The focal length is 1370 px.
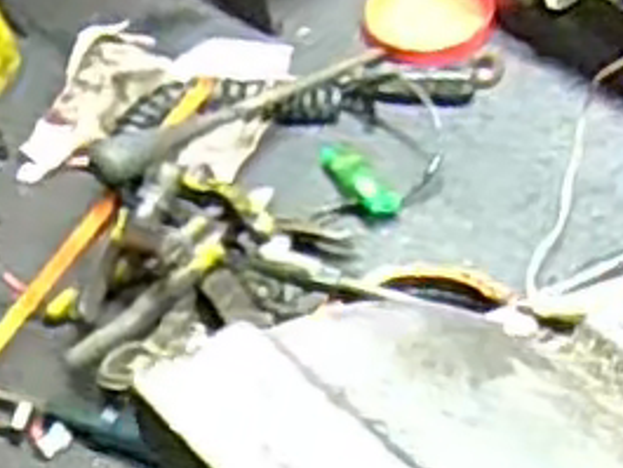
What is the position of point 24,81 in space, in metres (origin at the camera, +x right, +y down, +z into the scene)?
(-0.206, -0.109, 1.003)

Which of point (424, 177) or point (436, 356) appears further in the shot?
point (424, 177)

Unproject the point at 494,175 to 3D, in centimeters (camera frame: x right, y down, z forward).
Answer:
(11.3, -3.6, 84.6)

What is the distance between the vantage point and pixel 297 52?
0.961 m

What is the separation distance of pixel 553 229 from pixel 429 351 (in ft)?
1.214

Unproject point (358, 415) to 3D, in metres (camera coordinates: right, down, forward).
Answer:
(0.014, 0.055, 0.418)

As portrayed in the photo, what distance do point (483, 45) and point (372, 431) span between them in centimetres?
55.5

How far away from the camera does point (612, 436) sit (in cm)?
43.3

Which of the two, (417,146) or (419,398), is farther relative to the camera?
(417,146)

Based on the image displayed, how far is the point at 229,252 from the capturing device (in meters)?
0.788

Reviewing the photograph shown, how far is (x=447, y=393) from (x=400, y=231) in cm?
40.0

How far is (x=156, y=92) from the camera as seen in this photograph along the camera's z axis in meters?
0.886

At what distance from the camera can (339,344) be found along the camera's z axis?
445 millimetres

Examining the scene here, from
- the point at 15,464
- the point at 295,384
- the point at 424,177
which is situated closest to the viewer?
the point at 295,384

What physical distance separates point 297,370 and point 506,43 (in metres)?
0.539

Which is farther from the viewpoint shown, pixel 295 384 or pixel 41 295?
pixel 41 295

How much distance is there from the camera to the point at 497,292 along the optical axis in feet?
2.380

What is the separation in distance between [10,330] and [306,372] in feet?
1.288

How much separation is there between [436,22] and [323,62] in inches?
3.30

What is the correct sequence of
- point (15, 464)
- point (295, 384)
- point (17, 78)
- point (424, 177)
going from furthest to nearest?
point (17, 78) > point (424, 177) > point (15, 464) > point (295, 384)

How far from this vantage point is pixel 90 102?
921 mm

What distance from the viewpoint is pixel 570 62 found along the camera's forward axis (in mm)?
897

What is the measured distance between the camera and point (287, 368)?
432 mm
